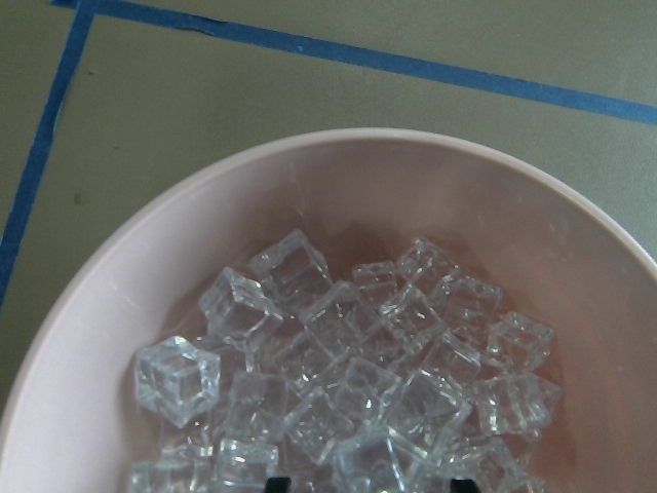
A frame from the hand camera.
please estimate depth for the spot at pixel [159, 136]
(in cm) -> 23.9 cm
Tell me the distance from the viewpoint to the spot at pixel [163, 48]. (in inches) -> 9.7 in
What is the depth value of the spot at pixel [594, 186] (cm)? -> 24.4 cm
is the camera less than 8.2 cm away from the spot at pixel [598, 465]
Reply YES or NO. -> NO
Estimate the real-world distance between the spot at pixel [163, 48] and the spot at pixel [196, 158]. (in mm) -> 62 mm
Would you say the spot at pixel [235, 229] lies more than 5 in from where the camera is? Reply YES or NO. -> YES
